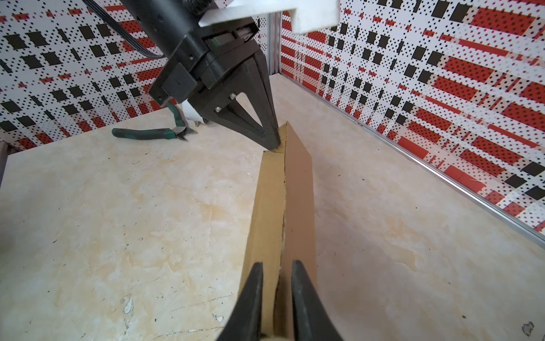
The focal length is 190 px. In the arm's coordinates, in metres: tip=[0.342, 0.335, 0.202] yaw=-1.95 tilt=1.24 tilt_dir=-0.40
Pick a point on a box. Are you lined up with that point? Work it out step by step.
Box: at (281, 242)
Spot straight below the gripper: (274, 275)
Gap right in the picture ≈ 0.004 m
Gap up in the picture ≈ 0.017 m
Picture right, in the arm's axes = (cos(yaw), sin(yaw)) = (cos(-1.95), sin(-1.95)) = (-0.370, -0.929)
Picture up, in the arm's axes = (-sin(yaw), cos(yaw)) = (0.929, -0.370)
Move = gap right × picture right + gap up × picture up = 0.004 × (-0.370, -0.929) + 0.017 × (0.929, -0.370) = (0.014, -0.010) m
Goal = tip + move = (0.342, 0.335) + (0.014, -0.010) = (0.356, 0.325) m
Length of the move = √(0.014² + (-0.010)²) = 0.017 m
Lined up (within 0.02 m)? 0.017 < 0.02, so yes
